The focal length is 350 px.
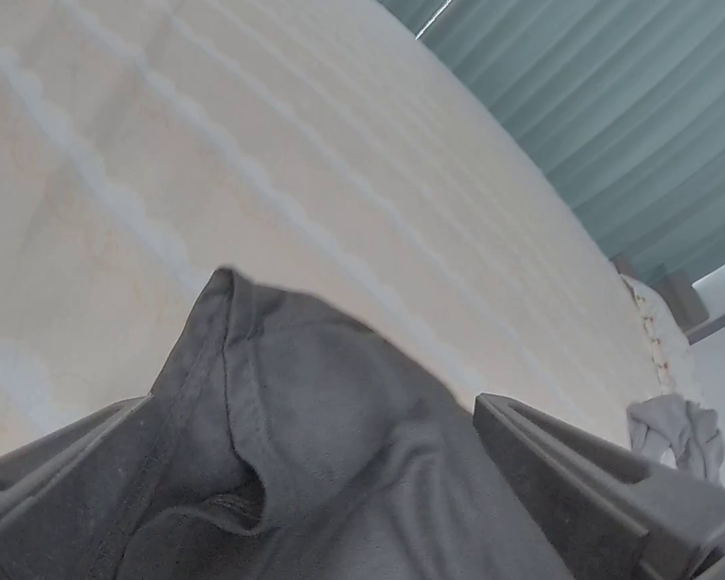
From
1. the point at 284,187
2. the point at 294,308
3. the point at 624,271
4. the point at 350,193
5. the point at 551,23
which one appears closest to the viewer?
the point at 294,308

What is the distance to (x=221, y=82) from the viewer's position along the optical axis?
20.2 centimetres

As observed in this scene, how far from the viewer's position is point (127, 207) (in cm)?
12.5

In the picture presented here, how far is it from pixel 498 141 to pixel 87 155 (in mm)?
833

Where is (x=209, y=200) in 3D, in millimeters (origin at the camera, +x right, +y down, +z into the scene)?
(-75, -43, 158)

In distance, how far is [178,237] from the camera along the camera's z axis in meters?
0.138

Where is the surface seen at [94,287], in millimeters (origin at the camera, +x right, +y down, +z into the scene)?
(-97, 2, 106)

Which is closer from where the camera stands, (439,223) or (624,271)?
(439,223)

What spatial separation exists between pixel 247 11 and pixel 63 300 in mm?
350

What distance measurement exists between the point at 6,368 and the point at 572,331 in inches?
21.56

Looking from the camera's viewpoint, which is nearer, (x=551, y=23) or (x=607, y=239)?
(x=551, y=23)

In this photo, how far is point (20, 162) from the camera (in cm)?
9.5

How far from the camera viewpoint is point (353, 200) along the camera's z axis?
240 millimetres

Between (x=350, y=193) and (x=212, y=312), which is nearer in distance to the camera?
(x=212, y=312)

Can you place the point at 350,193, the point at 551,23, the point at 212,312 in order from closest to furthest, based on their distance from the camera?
the point at 212,312 < the point at 350,193 < the point at 551,23

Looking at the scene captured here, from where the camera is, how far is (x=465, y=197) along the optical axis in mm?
397

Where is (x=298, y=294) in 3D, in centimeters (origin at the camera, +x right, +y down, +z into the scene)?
(-3.1, 0.2, 17.0)

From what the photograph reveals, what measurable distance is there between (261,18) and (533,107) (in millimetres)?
1279

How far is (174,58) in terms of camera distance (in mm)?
180

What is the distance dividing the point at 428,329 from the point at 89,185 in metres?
0.208

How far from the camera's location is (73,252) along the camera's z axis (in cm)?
10.4

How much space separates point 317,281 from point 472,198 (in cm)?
29.9

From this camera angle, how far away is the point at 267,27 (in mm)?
289
